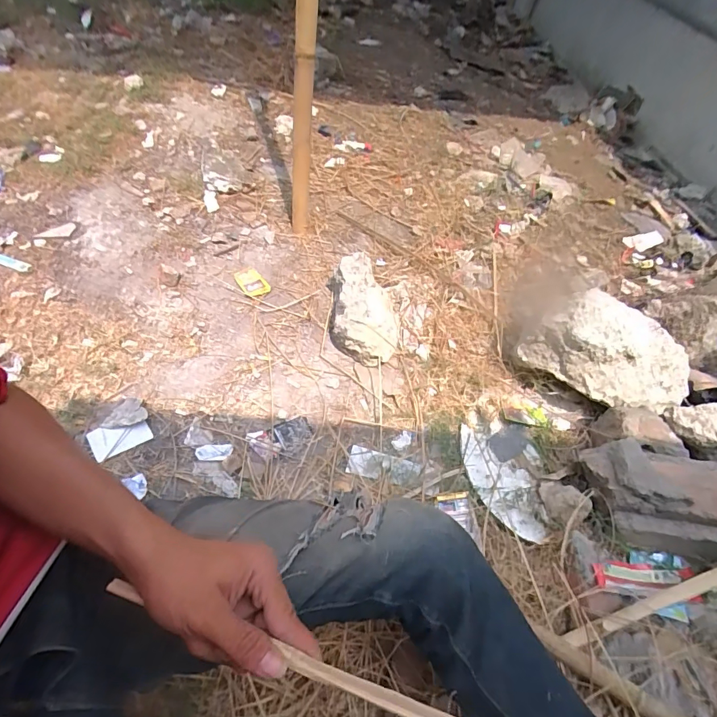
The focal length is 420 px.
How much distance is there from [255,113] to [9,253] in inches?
36.15

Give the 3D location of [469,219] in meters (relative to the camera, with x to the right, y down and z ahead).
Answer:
(0.371, -0.466, 1.395)

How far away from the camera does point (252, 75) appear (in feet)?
5.045

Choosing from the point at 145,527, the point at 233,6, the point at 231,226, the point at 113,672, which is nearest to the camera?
the point at 145,527

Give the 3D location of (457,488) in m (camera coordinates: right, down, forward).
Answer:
(0.201, 0.263, 0.841)

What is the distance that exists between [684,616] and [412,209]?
123.2 centimetres

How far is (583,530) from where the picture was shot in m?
0.800

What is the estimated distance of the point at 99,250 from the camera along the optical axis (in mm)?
1057

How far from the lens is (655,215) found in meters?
1.491

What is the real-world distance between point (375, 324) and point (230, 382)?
365mm

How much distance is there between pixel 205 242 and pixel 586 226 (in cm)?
126.3

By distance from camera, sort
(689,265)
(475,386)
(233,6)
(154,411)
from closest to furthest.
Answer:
1. (154,411)
2. (475,386)
3. (689,265)
4. (233,6)

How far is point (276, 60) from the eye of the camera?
1640mm

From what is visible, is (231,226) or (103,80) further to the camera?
(103,80)

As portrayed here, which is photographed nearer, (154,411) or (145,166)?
(154,411)

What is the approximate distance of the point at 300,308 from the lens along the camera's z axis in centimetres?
109.7

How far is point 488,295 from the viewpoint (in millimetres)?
1190

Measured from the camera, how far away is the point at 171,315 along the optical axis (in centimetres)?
102.3

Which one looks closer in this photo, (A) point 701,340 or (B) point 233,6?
(A) point 701,340

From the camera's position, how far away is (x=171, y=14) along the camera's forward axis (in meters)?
1.770

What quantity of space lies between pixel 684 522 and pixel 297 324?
2.937ft

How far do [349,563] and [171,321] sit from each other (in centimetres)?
78.7

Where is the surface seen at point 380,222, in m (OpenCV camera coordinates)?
(0.071, -0.444, 1.355)
